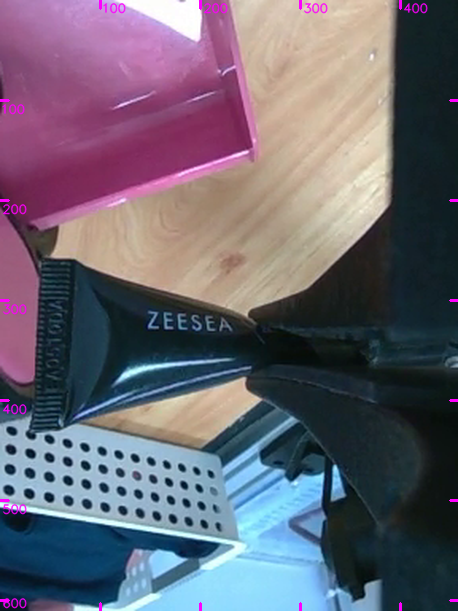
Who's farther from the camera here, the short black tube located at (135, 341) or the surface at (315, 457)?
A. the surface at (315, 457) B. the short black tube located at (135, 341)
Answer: A
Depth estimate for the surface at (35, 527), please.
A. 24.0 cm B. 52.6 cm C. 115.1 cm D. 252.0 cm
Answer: B
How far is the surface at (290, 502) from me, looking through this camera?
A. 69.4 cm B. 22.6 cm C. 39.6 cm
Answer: A
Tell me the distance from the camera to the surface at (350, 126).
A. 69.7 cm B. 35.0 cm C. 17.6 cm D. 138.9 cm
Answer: B
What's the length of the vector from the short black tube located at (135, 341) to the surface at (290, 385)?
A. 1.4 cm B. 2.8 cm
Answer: B
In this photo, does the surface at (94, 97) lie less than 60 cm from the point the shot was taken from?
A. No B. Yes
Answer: B
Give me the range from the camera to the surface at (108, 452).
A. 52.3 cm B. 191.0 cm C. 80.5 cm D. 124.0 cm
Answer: A
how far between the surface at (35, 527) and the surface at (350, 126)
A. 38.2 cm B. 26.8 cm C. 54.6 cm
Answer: A
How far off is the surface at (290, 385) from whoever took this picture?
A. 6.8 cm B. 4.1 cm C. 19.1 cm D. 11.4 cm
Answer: D
